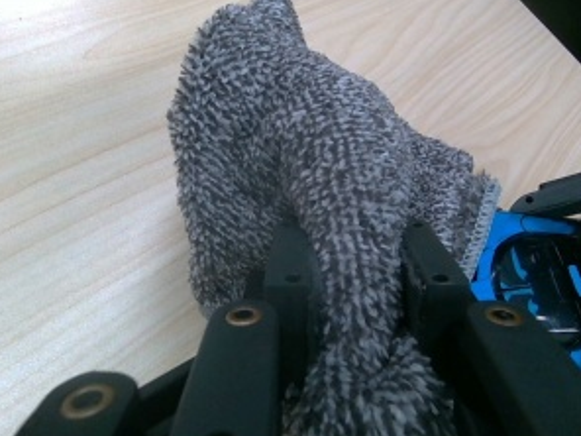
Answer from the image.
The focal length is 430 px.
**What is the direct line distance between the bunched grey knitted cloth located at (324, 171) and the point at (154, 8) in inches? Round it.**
Straight-line distance, the bunched grey knitted cloth located at (324, 171) to the point at (154, 8): 8 inches.

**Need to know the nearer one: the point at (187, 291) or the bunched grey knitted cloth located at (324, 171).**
Comparing the point at (187, 291) with the bunched grey knitted cloth located at (324, 171), the nearer to the camera is the bunched grey knitted cloth located at (324, 171).

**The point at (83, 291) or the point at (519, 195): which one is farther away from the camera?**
Depth comparison of the point at (83, 291) and the point at (519, 195): the farther is the point at (519, 195).

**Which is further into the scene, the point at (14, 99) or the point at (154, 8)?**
As for the point at (14, 99) and the point at (154, 8), the farther away is the point at (154, 8).

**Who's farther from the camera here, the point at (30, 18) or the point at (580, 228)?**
From the camera's viewpoint, the farther of the point at (30, 18) and the point at (580, 228) is the point at (30, 18).

